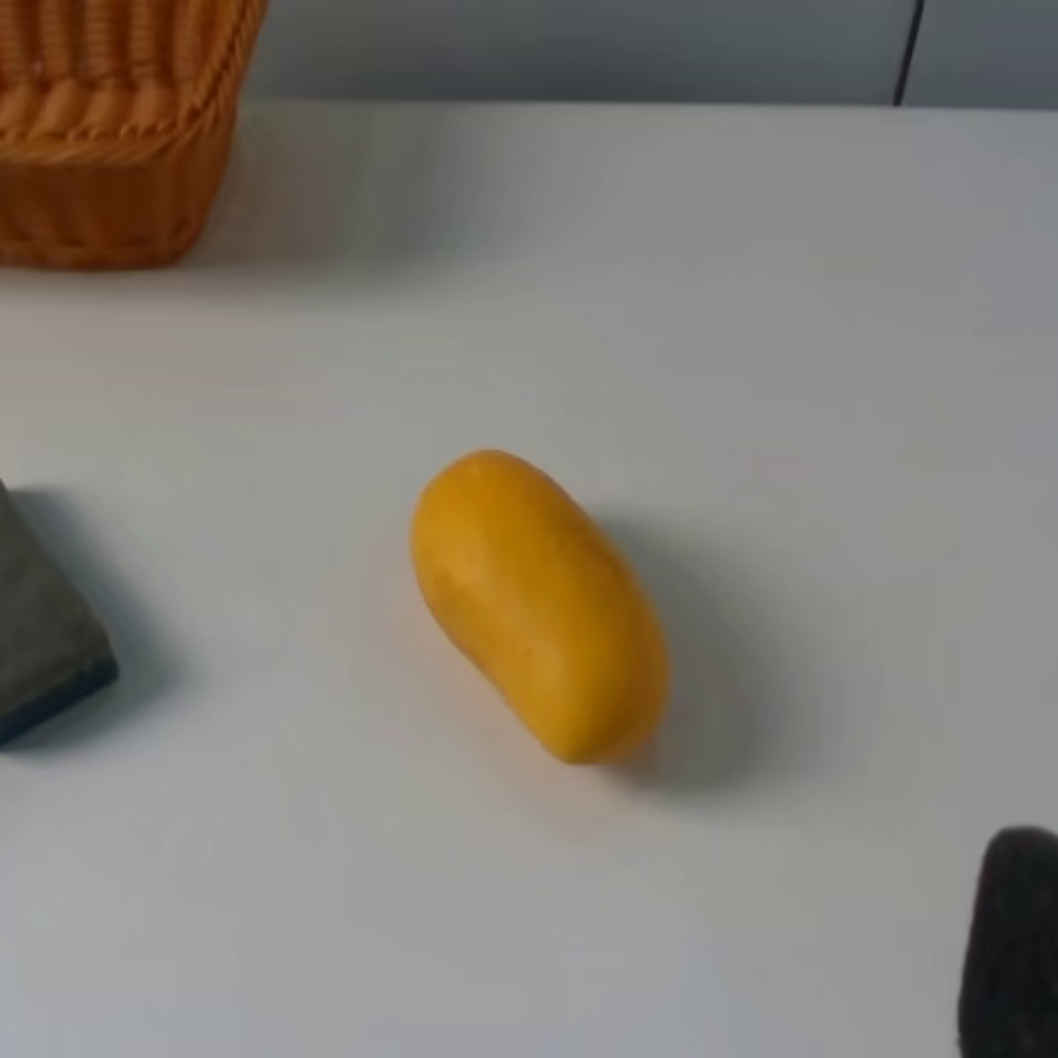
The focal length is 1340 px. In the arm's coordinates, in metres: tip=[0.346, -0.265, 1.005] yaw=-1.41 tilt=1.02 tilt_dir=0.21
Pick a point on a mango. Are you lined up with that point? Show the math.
Mango: at (538, 602)
Where the gripper would land if it went straight down: below the picture
Error right in the picture ≈ 0.029 m
Error up in the picture ≈ 0.164 m
Picture right, in the arm's axes = (cos(yaw), sin(yaw)) = (cos(-1.41), sin(-1.41)) = (0.160, -0.987)
Picture up, in the arm's axes = (-sin(yaw), cos(yaw)) = (0.987, 0.160)
Move = error right * picture right + error up * picture up = 0.029 * (0.160, -0.987) + 0.164 * (0.987, 0.160) = (0.167, -0.002) m
Target = tip + move = (0.346, -0.265) + (0.167, -0.002) = (0.513, -0.267) m
Distance to move = sqrt(0.167^2 + (-0.002)^2) = 0.167 m
Lined up (within 0.02 m)? 0.167 >= 0.02, so no
